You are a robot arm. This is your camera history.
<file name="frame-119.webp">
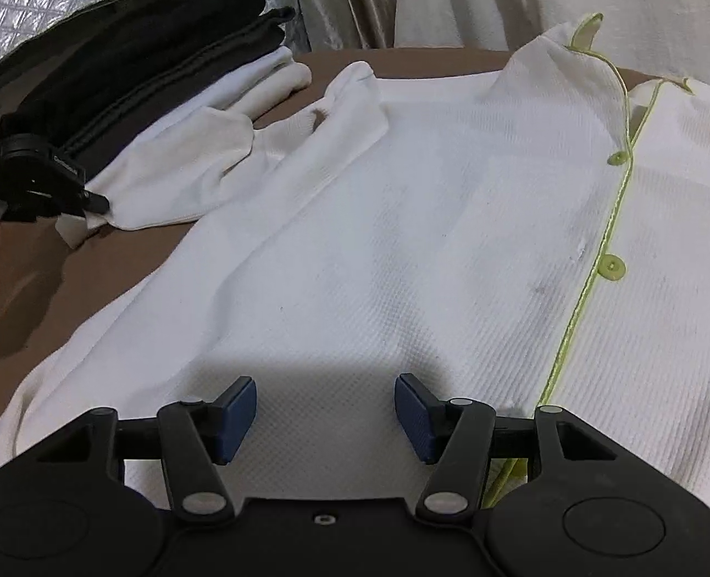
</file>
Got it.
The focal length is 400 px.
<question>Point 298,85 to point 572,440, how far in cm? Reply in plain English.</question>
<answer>A string stretched from point 298,85 to point 572,440 would measure 51.7 centimetres.</answer>
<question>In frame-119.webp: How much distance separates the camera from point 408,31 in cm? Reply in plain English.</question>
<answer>The distance from the camera to point 408,31 is 81.8 centimetres.</answer>
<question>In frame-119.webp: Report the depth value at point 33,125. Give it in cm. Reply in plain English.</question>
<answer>From where the picture was taken, point 33,125 is about 26.9 centimetres away.</answer>
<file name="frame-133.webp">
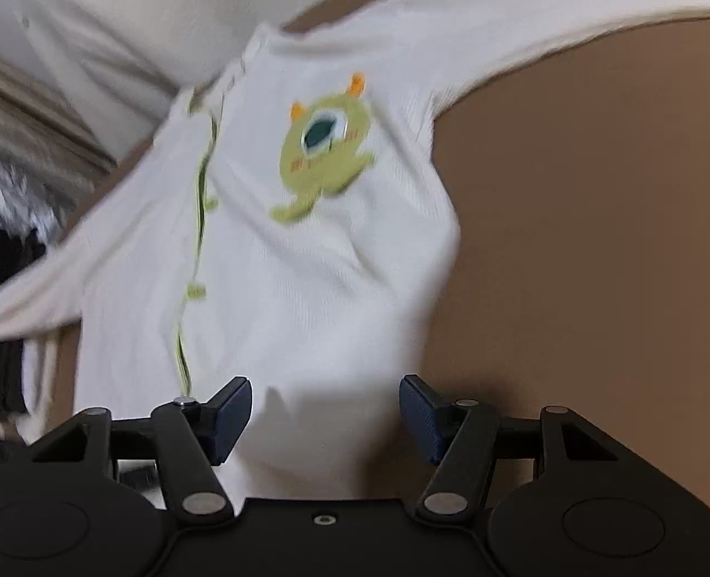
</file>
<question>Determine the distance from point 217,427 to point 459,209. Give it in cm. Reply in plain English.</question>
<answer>Point 217,427 and point 459,209 are 16.8 centimetres apart.</answer>
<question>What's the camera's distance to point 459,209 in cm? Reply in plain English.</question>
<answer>In this image, the depth of point 459,209 is roughly 21.3 centimetres.</answer>
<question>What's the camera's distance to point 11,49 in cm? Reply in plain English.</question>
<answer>Point 11,49 sits 90.6 centimetres from the camera.</answer>
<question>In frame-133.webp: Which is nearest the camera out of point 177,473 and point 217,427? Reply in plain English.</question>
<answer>In the depth comparison of point 177,473 and point 217,427, the closer one is point 177,473.</answer>
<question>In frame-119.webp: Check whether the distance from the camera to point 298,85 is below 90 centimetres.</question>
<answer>yes</answer>
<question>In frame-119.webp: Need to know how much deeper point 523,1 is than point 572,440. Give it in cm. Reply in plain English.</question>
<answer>The depth of point 523,1 exceeds that of point 572,440 by 46.7 centimetres.</answer>
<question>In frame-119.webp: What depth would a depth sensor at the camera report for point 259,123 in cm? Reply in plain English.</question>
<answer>Along the camera's viewing axis, point 259,123 is 44.6 centimetres out.</answer>
